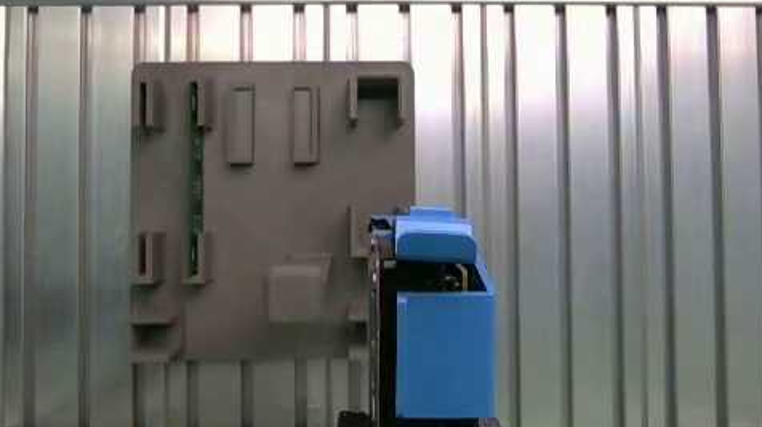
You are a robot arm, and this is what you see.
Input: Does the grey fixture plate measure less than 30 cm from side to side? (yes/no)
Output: yes
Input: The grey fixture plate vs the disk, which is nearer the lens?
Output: The disk sits closer.
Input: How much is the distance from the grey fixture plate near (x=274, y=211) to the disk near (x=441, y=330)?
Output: Roughly 35.0 cm in a straight line.
